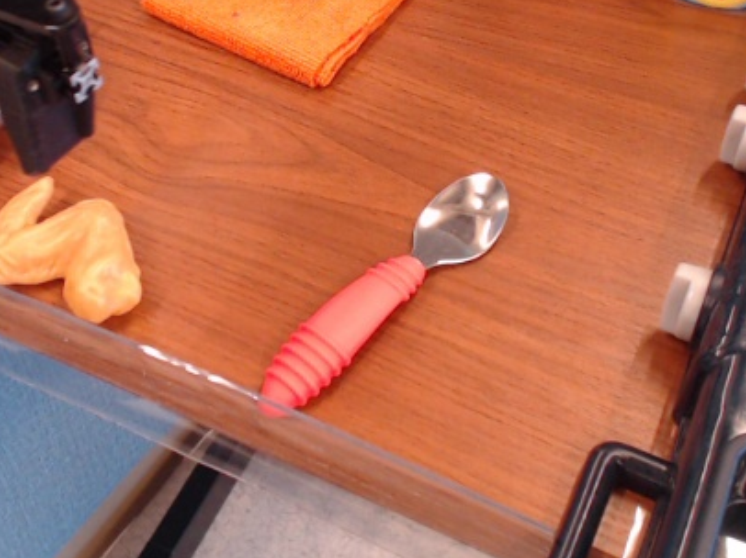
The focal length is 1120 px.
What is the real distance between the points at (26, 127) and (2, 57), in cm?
2.5
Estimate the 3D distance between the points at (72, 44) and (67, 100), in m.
0.038
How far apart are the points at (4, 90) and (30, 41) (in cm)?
1.8
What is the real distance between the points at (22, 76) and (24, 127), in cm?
2.2
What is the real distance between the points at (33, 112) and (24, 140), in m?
0.017
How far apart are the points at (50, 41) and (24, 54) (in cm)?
0.8
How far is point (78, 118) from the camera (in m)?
0.349
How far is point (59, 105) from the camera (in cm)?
33.9
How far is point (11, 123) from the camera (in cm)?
32.9
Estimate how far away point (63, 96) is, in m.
0.339
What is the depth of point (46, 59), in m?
0.312
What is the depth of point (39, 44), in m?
0.309
